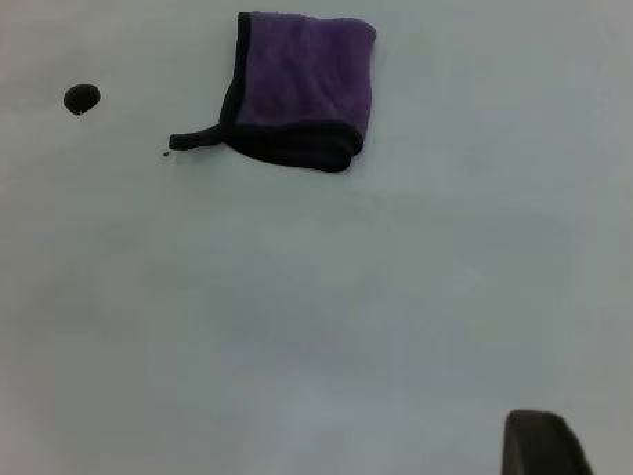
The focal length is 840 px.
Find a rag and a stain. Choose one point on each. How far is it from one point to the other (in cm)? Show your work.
Rag: at (297, 90), depth ≈ 58.0 cm
Stain: at (83, 100), depth ≈ 60.8 cm
Difference in the image plane ≈ 15.5 cm
Depth difference = 60.8 − 58.0 = 2.8 cm
Total distance = √(difference in the image plane² + depth difference²) = √(15.5² + 2.8²) = 15.8 cm
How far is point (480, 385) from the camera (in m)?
0.487
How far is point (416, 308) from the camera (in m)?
0.514
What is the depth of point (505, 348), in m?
0.499
